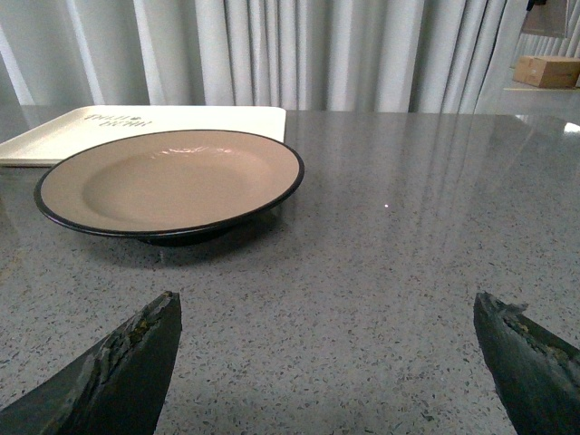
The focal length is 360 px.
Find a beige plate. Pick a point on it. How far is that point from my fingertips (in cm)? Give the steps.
Where the fingertips would meet: at (318, 302), depth ≈ 10.0 cm
Beige plate: at (163, 186), depth ≈ 35.5 cm
Forward = object depth − fingertip depth = 35.5 − 10.0 = 25.5 cm
Right of the fingertips ≈ -13.3 cm
Down from the fingertips ≈ -5.8 cm
Total distance = √(forward² + right² + down²) = √(25.5² + (-13.3)² + (-5.8)²) = 29.3 cm
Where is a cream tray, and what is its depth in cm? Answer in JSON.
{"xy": [63, 136], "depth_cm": 54.4}
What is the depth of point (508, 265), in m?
0.283
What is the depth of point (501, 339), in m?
0.087
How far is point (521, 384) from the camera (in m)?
0.081
